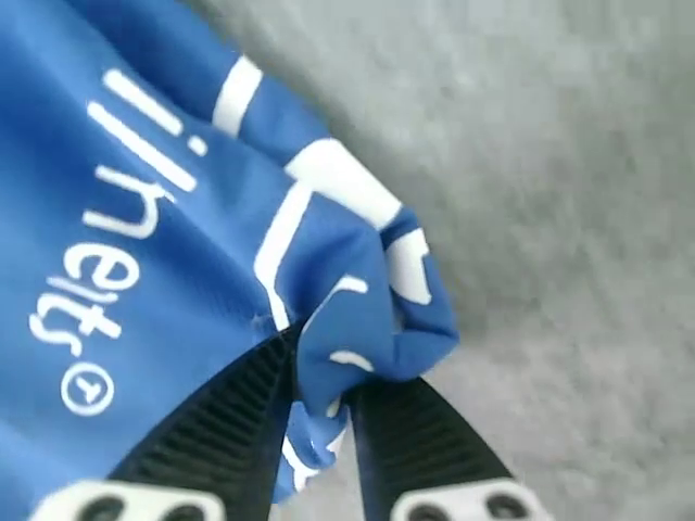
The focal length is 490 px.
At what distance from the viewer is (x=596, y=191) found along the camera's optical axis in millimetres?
100

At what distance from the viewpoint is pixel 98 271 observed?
122mm

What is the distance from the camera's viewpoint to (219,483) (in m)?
0.08

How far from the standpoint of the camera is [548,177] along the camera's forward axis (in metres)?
0.10

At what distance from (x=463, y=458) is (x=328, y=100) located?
0.229ft

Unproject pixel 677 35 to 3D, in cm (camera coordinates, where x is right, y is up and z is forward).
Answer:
(5.5, 3.9, 8.4)

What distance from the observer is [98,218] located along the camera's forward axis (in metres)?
0.11

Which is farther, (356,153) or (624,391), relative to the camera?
(624,391)

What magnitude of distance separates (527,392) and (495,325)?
0.03 meters

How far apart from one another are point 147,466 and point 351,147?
0.07 m

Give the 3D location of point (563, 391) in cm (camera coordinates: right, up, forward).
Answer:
(5.6, -3.5, 13.4)

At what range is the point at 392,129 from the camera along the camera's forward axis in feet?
0.31

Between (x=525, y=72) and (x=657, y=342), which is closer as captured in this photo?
(x=525, y=72)

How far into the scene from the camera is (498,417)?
14.1 cm

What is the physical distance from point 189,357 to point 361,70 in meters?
0.09

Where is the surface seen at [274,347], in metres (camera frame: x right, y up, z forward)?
(-0.020, -0.021, 0.119)

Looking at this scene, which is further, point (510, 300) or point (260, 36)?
point (510, 300)

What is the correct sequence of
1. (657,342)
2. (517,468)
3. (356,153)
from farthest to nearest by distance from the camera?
(517,468), (657,342), (356,153)

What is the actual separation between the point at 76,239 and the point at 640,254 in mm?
129

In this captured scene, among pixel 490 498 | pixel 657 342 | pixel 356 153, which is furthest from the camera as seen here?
pixel 657 342

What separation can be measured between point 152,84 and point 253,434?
0.07 metres

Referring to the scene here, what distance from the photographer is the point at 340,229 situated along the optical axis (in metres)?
0.10

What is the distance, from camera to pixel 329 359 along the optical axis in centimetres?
11.4
